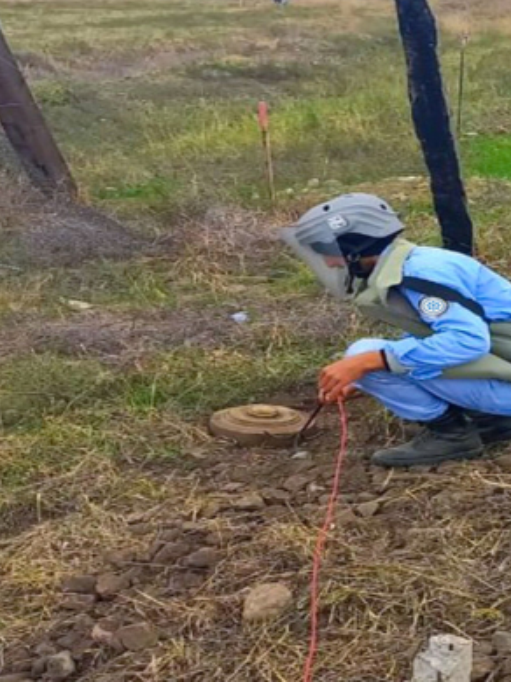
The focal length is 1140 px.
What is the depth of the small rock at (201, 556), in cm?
356.2
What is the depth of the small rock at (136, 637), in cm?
316.0
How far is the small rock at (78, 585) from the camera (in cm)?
349.6
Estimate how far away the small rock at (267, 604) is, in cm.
323.2
